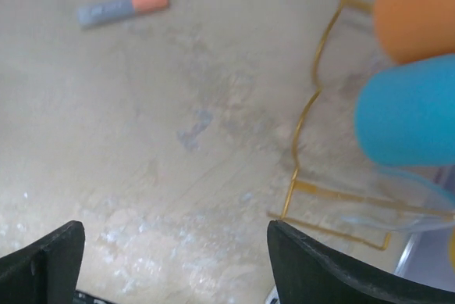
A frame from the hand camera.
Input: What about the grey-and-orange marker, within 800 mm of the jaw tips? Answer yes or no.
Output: Yes.
